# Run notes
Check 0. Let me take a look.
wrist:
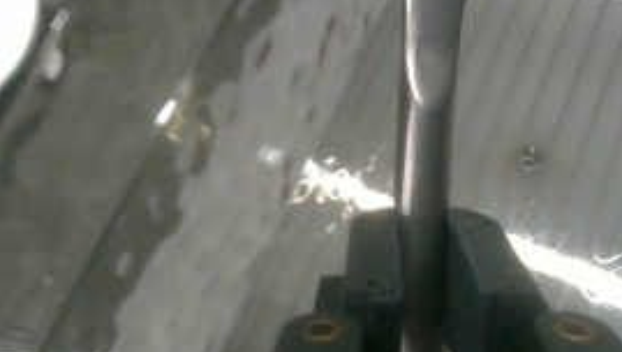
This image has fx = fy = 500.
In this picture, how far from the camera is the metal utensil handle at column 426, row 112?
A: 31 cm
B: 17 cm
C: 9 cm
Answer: C
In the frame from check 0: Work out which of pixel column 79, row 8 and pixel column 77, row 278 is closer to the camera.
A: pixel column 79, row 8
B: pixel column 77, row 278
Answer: B
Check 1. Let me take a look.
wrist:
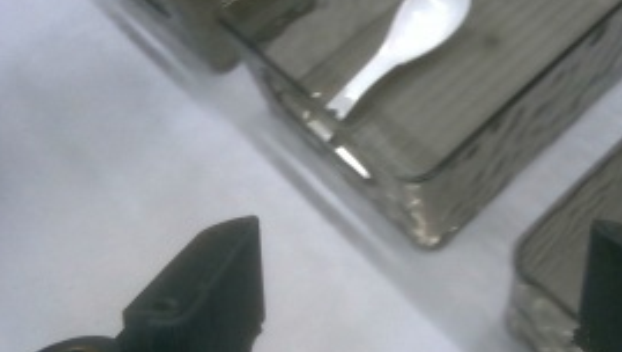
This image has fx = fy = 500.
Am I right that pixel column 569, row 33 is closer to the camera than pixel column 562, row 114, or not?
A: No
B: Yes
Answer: A
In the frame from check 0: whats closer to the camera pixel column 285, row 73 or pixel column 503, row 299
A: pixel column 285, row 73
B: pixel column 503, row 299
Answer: B
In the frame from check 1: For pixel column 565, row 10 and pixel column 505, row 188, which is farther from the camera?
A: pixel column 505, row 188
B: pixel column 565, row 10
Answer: B
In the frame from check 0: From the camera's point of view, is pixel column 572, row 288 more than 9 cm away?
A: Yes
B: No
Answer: A
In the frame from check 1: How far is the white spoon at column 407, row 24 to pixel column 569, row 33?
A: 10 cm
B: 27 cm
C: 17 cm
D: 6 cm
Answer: A
